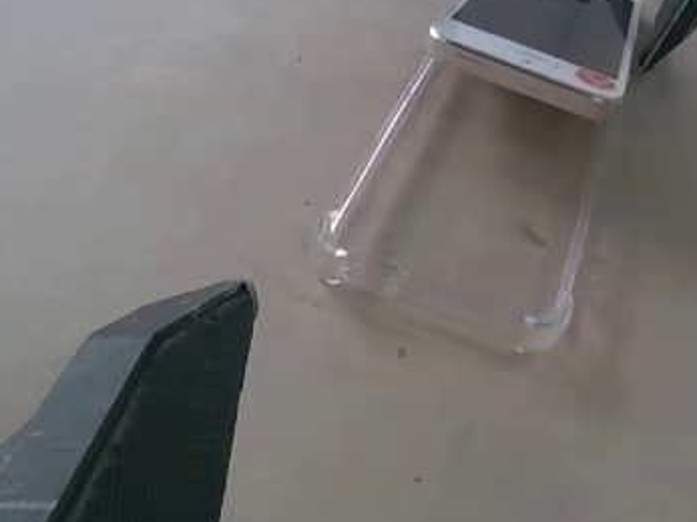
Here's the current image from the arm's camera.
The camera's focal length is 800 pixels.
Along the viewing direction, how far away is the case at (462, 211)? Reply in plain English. The depth of the case at (462, 211) is 196 millimetres.
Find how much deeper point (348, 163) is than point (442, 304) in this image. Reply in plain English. Along the viewing axis, point (348, 163) lies beyond point (442, 304) by 28 millimetres.
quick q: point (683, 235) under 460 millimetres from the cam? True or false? true
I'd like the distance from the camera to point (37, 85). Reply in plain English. From the lens, point (37, 85) is about 205 millimetres away.
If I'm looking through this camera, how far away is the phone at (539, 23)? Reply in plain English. The distance from the camera to the phone at (539, 23) is 223 millimetres.
